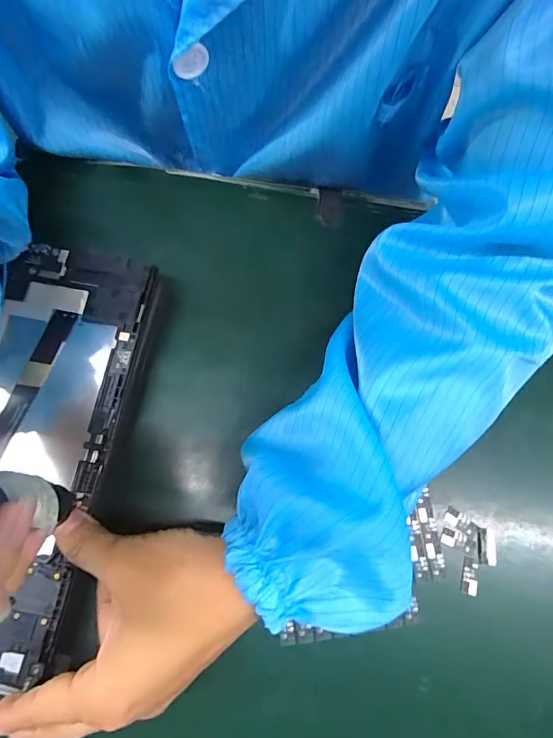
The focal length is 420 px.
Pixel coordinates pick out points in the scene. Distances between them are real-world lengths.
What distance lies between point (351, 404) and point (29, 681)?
20.6 cm

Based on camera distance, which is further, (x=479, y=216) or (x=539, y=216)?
(x=479, y=216)

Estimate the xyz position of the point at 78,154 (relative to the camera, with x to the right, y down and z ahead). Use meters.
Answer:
(-0.141, -0.152, 0.299)

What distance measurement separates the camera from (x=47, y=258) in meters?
0.26

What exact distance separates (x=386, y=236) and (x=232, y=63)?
12.0cm

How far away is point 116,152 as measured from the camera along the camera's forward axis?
0.31 metres

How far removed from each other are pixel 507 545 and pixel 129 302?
0.26 m

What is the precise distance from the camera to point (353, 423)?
187 mm

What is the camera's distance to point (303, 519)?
0.546ft

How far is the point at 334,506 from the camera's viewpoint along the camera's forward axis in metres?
0.17

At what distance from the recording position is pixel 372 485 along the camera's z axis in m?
0.17

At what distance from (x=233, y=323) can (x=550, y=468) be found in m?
0.22

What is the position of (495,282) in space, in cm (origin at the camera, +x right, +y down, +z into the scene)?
(10.3, -4.1, 19.9)

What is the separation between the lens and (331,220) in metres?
0.30

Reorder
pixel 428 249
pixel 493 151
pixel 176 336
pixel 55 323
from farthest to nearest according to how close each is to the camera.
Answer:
1. pixel 176 336
2. pixel 55 323
3. pixel 428 249
4. pixel 493 151

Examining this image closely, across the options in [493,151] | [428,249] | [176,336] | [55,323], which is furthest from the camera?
[176,336]

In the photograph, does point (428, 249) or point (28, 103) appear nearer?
point (428, 249)

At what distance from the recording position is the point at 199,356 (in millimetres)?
291

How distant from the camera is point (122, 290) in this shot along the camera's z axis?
10.16 inches

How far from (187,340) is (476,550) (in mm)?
221

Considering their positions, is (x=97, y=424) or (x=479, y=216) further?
(x=97, y=424)

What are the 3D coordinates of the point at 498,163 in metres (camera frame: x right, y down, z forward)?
(0.102, -0.094, 0.194)

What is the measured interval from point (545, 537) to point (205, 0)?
32.0 centimetres
